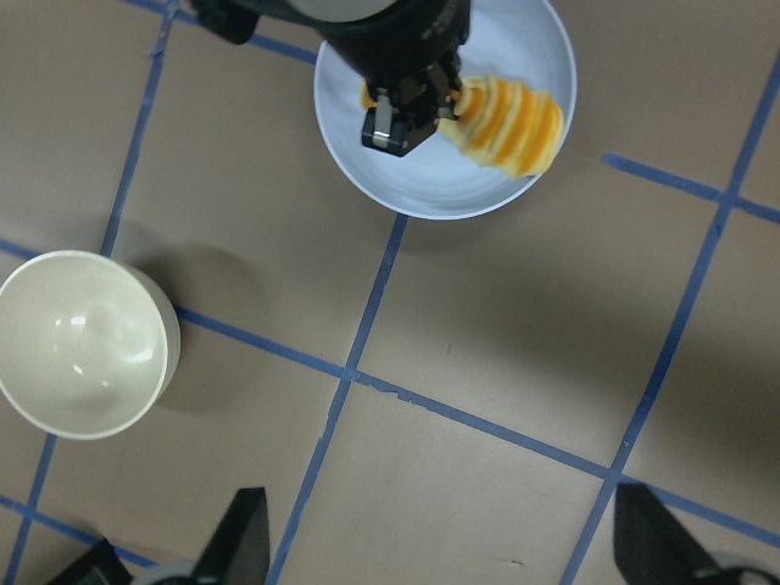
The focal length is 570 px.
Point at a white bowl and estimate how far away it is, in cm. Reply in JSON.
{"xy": [88, 328], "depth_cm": 49.7}
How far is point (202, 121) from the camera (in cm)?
48.0
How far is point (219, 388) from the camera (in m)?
0.50
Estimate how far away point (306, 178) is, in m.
0.48
